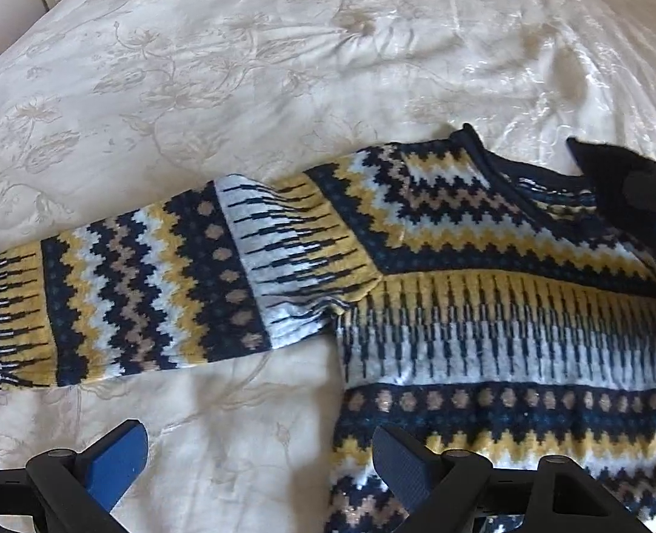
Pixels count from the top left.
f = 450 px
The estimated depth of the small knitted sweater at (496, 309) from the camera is 31 cm.
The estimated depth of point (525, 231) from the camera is 35 cm.
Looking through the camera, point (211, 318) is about 29 cm away.
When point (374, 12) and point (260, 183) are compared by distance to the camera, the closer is point (260, 183).
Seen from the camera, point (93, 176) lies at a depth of 35 cm.
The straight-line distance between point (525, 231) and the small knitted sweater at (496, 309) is 8 cm.
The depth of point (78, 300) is 29 cm.
